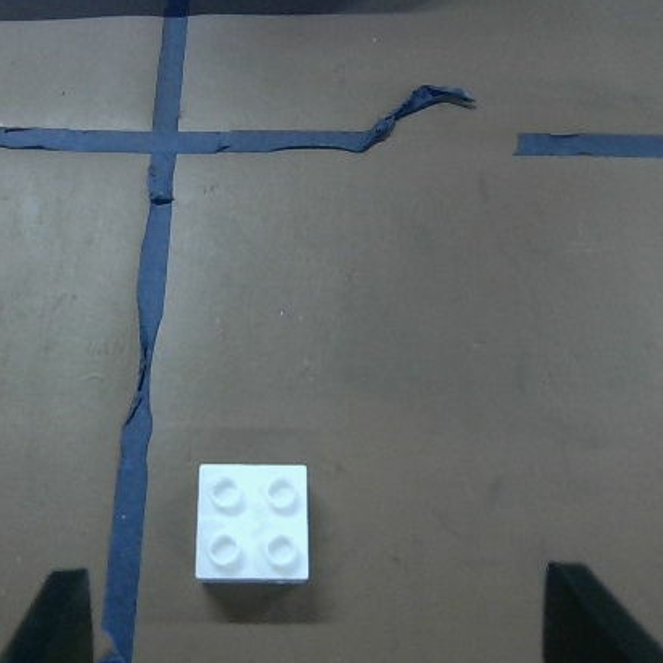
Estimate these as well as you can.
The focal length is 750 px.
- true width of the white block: 3.1 centimetres.
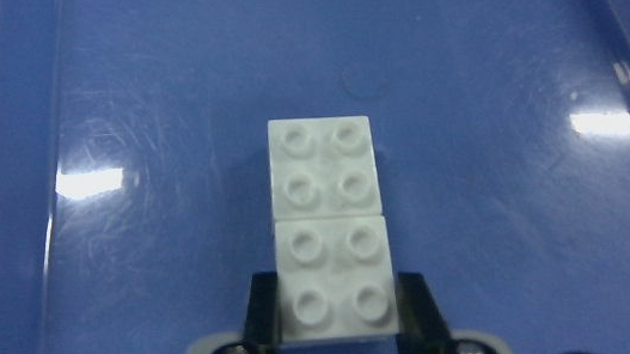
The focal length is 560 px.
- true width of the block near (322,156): 3.2 centimetres.
